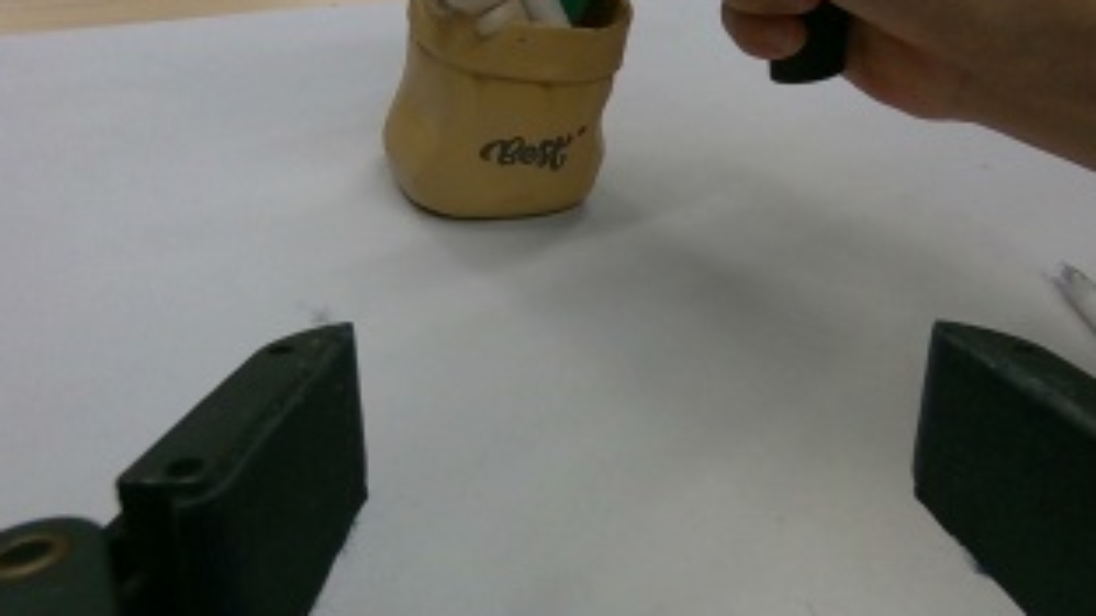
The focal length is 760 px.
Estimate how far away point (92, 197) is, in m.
0.254
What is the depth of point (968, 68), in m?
0.215
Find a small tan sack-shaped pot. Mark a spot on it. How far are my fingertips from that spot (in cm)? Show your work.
Where the fingertips would meet: at (649, 355), depth ~ 11.2 cm
Small tan sack-shaped pot: at (502, 96), depth ~ 25.0 cm
Forward = object depth - fingertip depth = 25.0 - 11.2 = 13.8 cm
Right of the fingertips ~ -3.5 cm
Down from the fingertips ~ -7.7 cm
Total distance = sqrt(forward**2 + right**2 + down**2) = sqrt(13.8**2 + (-3.5)**2 + (-7.7)**2) = 16.2 cm
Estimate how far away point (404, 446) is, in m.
0.201
